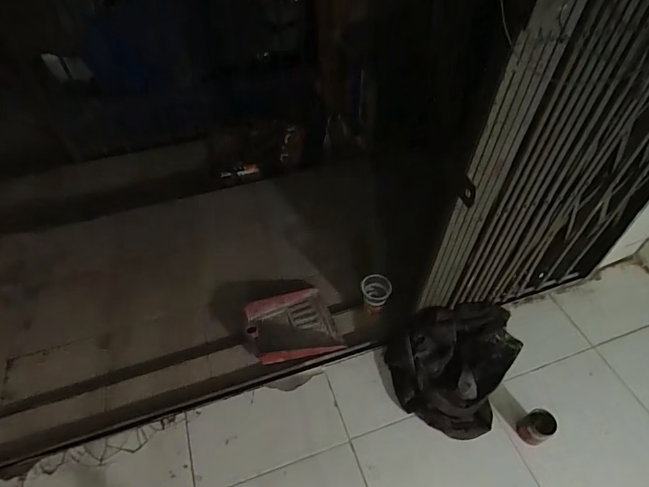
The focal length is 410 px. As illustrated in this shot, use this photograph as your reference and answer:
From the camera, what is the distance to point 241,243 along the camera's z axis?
2106mm

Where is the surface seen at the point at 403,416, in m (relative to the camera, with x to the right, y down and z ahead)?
(0.218, 0.480, 1.139)

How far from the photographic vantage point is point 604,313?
139.3 centimetres

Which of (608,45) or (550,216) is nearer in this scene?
(608,45)

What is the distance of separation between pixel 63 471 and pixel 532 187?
136.5 centimetres

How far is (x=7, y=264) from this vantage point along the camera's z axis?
1.67m

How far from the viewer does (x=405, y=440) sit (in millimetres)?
1101

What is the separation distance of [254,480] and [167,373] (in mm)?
428

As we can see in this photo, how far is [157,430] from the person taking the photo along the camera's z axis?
3.705 feet

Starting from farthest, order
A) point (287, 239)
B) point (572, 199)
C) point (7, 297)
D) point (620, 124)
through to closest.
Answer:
point (287, 239)
point (7, 297)
point (572, 199)
point (620, 124)

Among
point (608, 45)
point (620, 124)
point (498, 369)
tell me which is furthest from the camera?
point (498, 369)

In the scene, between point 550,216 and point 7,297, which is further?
point 7,297

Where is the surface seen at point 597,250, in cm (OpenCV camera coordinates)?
(89.3, 2.3, 134.5)

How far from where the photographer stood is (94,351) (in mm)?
1402

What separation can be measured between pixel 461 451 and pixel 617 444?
17.13 inches

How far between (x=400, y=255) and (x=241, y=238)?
0.83m

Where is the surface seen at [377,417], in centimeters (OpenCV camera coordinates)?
(14.7, 48.2, 114.2)

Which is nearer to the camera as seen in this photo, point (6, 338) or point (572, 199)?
point (572, 199)

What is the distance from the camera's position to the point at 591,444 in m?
1.11

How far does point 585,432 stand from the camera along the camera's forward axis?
1.13 m

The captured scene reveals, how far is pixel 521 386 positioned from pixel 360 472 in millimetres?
534

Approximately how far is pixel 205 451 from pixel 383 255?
53.90 inches

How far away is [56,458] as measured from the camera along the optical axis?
107.7 cm
